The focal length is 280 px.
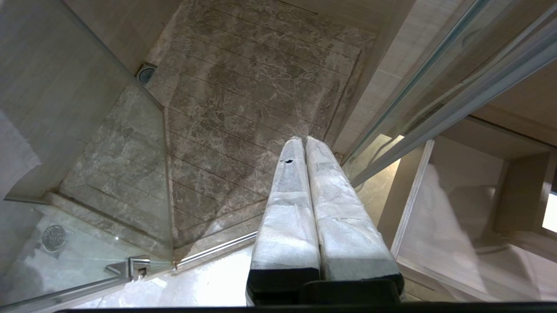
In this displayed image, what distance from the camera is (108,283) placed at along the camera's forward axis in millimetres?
535

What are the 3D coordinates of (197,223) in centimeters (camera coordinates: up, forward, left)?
(-19.6, 91.2, 25.5)

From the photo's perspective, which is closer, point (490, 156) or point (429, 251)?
point (429, 251)

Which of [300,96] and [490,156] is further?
[300,96]

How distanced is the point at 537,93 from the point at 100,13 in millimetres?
1071

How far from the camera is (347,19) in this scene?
114.6cm

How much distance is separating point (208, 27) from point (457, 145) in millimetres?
968

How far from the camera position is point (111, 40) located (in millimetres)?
907

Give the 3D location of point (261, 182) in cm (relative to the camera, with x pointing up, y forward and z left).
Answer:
(-6.8, 95.7, 5.6)

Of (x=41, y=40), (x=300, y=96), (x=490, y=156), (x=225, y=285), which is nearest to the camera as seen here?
(x=41, y=40)

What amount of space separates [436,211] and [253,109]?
0.658 metres

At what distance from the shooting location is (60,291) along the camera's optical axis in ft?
1.403

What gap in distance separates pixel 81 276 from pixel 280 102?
77.0 cm

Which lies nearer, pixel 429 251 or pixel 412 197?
pixel 412 197

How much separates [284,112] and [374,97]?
505 mm

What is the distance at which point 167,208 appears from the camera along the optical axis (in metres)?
0.863

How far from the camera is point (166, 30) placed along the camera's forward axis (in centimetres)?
111.4

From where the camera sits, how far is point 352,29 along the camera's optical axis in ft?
3.785

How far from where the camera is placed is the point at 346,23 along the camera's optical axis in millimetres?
1160

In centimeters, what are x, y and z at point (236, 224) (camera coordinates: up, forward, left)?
(-20.0, 91.6, 13.3)

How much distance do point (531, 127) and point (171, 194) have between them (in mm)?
943

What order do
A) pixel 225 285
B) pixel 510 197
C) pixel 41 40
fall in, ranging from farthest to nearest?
pixel 225 285, pixel 510 197, pixel 41 40

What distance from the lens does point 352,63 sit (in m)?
1.105
